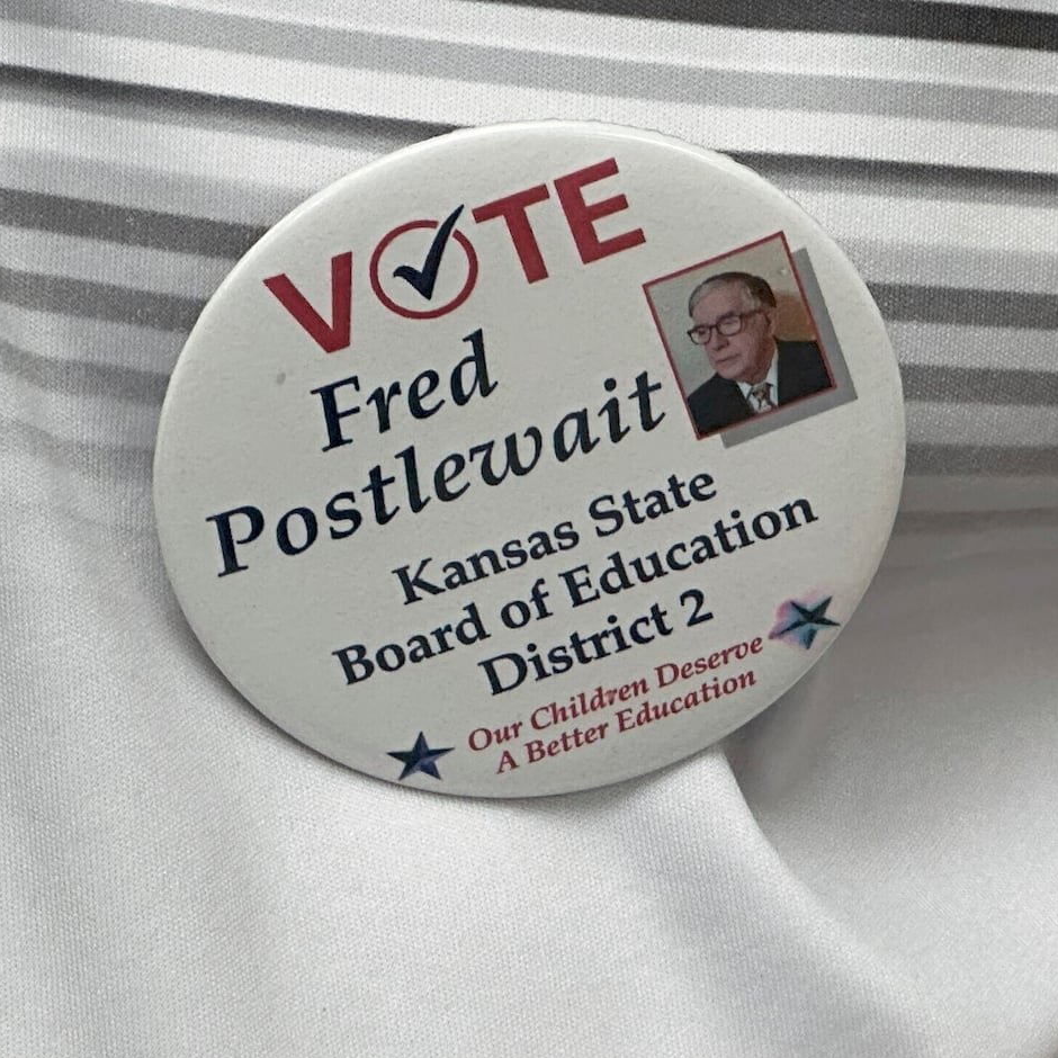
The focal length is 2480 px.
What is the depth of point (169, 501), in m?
0.242
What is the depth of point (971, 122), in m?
0.247
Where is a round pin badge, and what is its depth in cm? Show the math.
Position in the image: (528, 458)
Opposite edges: (171, 566), (889, 350)
Apparent size = √((889 − 171)² + (566 − 350)²) = 750 px
Real size ≈ 7.5 cm
Depth = focal length × real size ÷ apparent size = 2480 × 7.5 ÷ 750 = 24.8 cm
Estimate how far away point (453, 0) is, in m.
0.237
